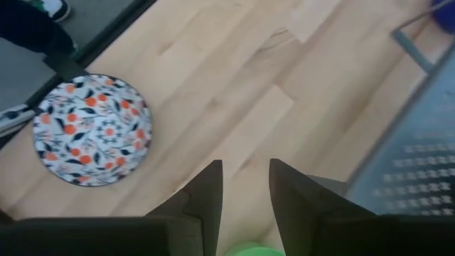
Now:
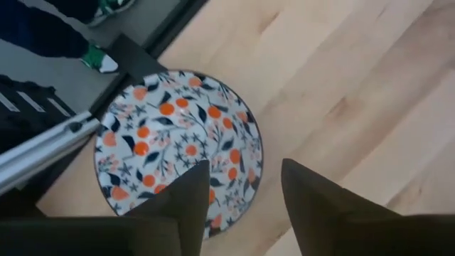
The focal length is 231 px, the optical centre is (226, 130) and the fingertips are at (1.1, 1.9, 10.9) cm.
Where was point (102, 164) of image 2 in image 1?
[38, 135]
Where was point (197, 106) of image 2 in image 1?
[113, 100]
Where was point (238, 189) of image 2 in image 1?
[140, 152]
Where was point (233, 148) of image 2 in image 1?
[139, 128]
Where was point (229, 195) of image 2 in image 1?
[134, 157]
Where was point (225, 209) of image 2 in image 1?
[130, 164]
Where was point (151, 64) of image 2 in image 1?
[78, 70]
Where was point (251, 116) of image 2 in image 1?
[145, 104]
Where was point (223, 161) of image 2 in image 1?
[132, 138]
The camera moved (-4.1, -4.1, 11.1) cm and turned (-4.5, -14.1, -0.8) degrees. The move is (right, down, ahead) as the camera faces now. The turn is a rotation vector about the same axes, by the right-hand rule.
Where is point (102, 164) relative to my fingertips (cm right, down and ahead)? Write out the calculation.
Same point in image 1: (38, 135)
Lens distortion: small
Corrected for the turn = (38, 135) rotated by (4.5, 14.1, 0.8) degrees = (118, 115)
Parallax in y = 115 − 164 = -49 px
Pixels from centre = 115 − 130 = -15 px
Depth = (focal length × move down − pixels from centre × move ahead) ÷ parallax = (231 × (-4.1) − (-15) × 11.1) ÷ (-49) = (-947.1 − (-166.5)) ÷ (-49) = -780.6 ÷ (-49) = 15.9 cm
Right of the camera = (x − centre x) × depth ÷ focal length = (102 − 226) × 15.9 ÷ 231 = -8.5 cm
Down from the camera = (y − centre y) × depth ÷ focal length = (164 − 130) × 15.9 ÷ 231 = 2.3 cm
Offset = (right, down, depth) − fingertips = (-8.5, 2.3, 15.9) − (1.1, 1.9, 10.9) = (-9.6, 0.4, 5.0) cm
Between the fingers? no
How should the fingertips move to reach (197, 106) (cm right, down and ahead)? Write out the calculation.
Same point in image 1: (113, 100)
Lens distortion: small
Corrected for the turn = (113, 100) rotated by (4.5, 14.1, 0.8) degrees = (177, 83)
Parallax in y = 83 − 106 = -23 px
Pixels from centre = 83 − 130 = -47 px
Depth = (focal length × move down − pixels from centre × move ahead) ÷ parallax = (231 × (-4.1) − (-47) × 11.1) ÷ (-23) = (-947.1 − (-521.7)) ÷ (-23) = -425.4 ÷ (-23) = 18.5 cm
Right of the camera = (x − centre x) × depth ÷ focal length = (197 − 226) × 18.5 ÷ 231 = -2.3 cm
Down from the camera = (y − centre y) × depth ÷ focal length = (106 − 130) × 18.5 ÷ 231 = -1.9 cm
Offset = (right, down, depth) − fingertips = (-2.3, -1.9, 18.5) − (1.1, 1.9, 10.9) = (-3.4, -3.8, 7.6) cm
Between the fingers? no
